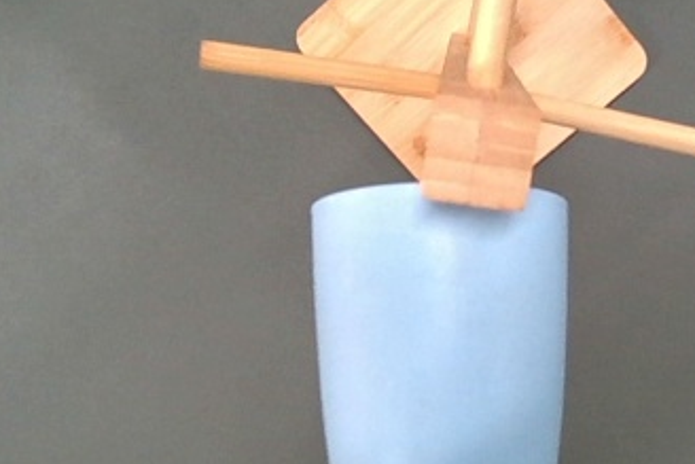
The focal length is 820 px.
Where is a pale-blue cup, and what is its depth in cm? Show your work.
Location: (439, 299)
Opposite edges: (323, 390), (562, 390)
Size in pixels = 562 - 323 = 239 px
Actual size ≈ 6.7 cm
Distance from the camera = focal length × actual size / size in pixels = 820 × 6.7 / 239 = 23.0 cm
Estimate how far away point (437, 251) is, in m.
0.211
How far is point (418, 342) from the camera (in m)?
0.212
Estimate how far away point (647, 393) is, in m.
0.570
